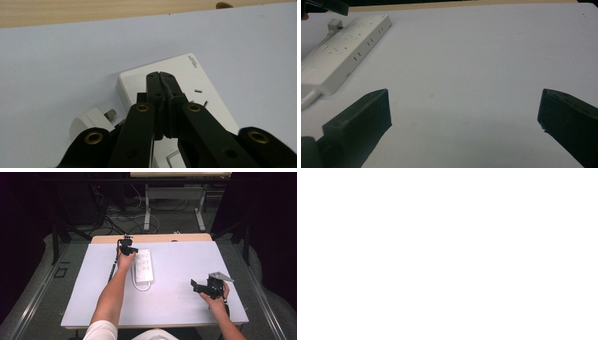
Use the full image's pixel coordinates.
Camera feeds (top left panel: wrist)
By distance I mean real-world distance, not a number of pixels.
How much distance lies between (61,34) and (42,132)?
10.2 centimetres

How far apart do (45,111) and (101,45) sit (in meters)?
0.085

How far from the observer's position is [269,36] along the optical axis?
250 mm

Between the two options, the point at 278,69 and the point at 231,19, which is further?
the point at 231,19

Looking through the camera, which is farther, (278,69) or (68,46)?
(278,69)

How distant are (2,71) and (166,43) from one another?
16.6cm

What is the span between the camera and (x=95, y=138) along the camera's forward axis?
61mm

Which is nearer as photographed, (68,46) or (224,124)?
(224,124)

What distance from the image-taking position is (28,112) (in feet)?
0.410

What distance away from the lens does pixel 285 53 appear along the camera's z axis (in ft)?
0.797

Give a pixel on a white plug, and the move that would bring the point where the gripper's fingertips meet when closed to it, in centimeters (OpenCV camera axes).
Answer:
(92, 121), offset (-4.8, 2.3, -1.0)

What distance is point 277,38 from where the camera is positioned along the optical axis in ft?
0.836

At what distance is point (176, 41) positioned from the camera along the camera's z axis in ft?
0.643

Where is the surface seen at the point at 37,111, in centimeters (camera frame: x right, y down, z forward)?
(-9.3, 2.3, 12.7)

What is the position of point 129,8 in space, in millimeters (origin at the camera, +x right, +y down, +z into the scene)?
(-29, -114, 229)

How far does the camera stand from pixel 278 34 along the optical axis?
0.852ft

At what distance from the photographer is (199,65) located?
15.6 centimetres

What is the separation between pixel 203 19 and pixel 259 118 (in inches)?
6.07
